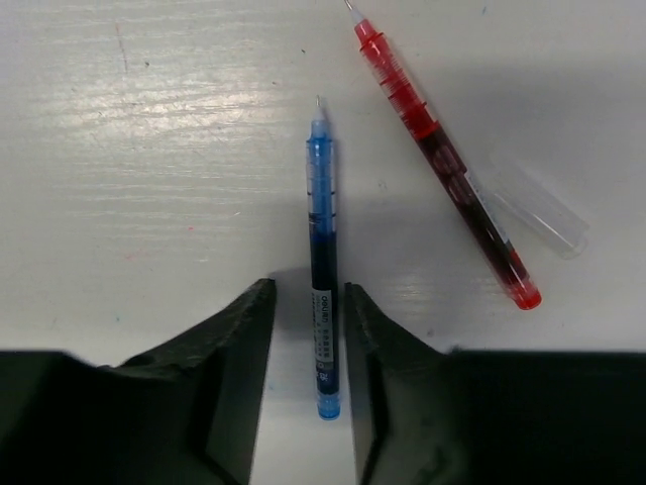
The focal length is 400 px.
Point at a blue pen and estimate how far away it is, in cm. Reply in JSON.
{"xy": [319, 143], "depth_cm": 13.2}
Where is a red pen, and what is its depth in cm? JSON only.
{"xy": [425, 128], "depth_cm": 12.8}
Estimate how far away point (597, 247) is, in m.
0.146
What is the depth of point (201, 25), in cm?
12.5
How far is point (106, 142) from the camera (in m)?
0.135
